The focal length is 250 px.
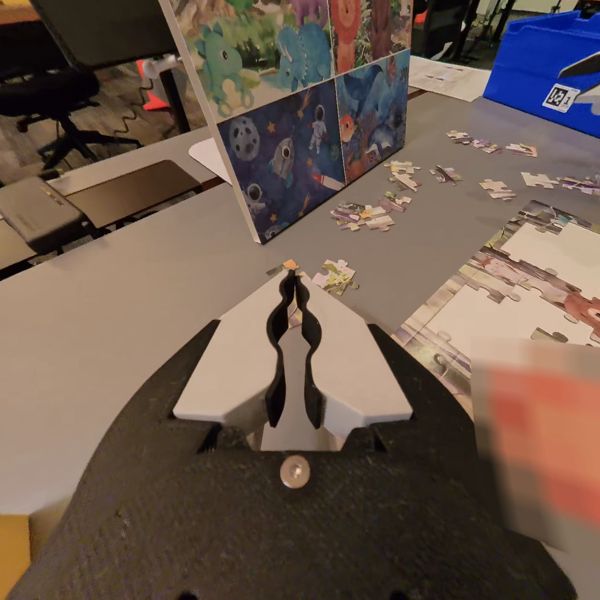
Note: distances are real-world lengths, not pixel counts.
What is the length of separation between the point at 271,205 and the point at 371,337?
0.688 ft

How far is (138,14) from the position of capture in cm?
16.6

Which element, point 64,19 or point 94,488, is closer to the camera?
point 94,488

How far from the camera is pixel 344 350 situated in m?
0.08

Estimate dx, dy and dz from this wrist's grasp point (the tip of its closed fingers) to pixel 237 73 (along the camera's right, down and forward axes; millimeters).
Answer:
(-48, -160, 41)

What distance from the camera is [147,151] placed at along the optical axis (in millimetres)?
396

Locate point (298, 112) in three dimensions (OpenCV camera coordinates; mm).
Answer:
(-1, -181, 243)

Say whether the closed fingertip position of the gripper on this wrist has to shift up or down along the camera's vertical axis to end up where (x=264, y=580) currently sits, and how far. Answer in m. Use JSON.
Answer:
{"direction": "down", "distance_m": 0.057}

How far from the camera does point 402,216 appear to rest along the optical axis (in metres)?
0.30

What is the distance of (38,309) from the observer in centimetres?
22.5

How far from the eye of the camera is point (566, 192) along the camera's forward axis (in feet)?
1.04

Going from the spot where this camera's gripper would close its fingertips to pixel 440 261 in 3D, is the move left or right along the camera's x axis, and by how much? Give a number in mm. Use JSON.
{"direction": "right", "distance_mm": 142}

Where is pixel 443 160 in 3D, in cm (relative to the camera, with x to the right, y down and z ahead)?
(21.1, -20.5, 37.0)

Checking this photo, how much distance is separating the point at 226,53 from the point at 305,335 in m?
0.21

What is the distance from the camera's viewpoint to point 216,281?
0.24 m

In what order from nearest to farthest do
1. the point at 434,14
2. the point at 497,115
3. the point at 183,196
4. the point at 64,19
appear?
the point at 64,19
the point at 183,196
the point at 497,115
the point at 434,14

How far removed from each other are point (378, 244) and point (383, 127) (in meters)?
0.19

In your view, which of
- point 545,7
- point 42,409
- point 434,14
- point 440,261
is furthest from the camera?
point 545,7

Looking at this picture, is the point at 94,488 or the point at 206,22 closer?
the point at 94,488

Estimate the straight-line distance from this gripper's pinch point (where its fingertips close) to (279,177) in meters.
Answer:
0.15

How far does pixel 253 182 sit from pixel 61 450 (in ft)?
0.81

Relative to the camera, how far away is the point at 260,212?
25.2cm

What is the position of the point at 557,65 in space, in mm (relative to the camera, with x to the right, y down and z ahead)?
(411, -374, 401)

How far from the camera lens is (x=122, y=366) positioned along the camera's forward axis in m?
0.20

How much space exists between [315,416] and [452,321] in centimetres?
18.5

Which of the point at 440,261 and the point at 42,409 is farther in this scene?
the point at 440,261

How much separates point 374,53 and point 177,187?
28.4 cm
